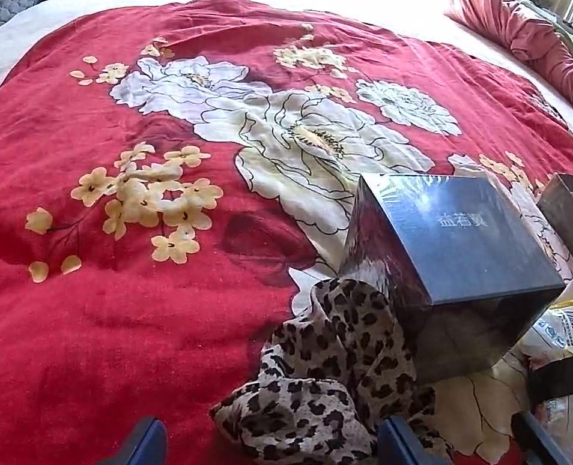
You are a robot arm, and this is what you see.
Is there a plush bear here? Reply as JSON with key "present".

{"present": false}

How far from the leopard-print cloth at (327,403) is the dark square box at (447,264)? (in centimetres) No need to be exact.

7 centimeters

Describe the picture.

A leopard-print cloth lies beside a shiny dark box on red fabric with a floral pattern, with a few other items at the right edge.

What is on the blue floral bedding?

The floral bedding is red, not blue, and it has a dark box and a leopard-print cloth on it.

